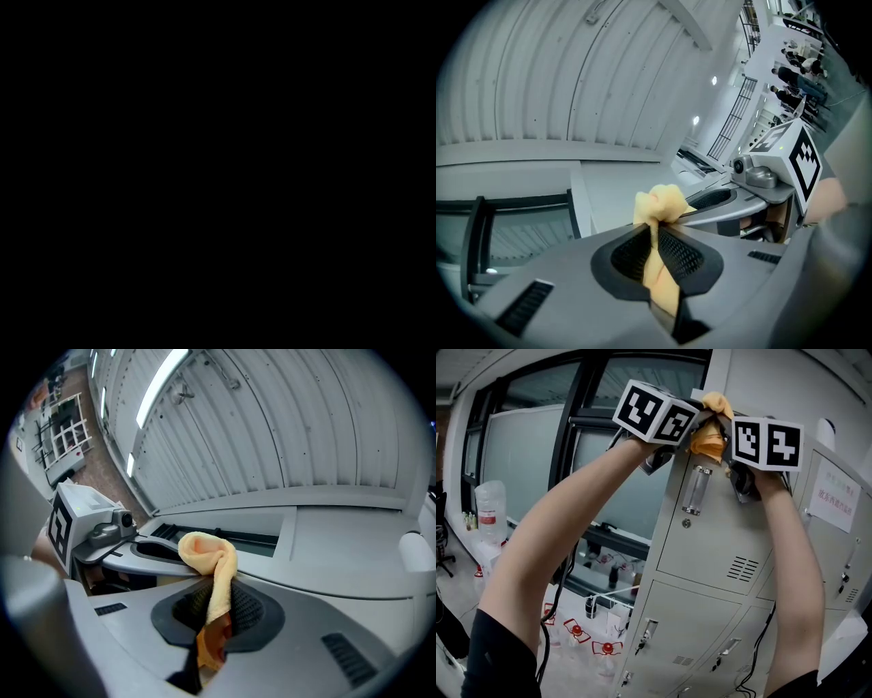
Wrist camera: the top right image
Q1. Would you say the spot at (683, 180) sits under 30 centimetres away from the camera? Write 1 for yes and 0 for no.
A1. 0

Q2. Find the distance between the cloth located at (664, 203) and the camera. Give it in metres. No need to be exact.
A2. around 0.10 metres

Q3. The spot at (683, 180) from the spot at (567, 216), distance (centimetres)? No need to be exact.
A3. around 110 centimetres

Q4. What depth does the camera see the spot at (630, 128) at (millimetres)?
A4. around 1176 millimetres

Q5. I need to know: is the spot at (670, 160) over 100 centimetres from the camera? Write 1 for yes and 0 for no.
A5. 1

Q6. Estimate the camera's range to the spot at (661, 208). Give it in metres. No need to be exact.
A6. around 0.09 metres

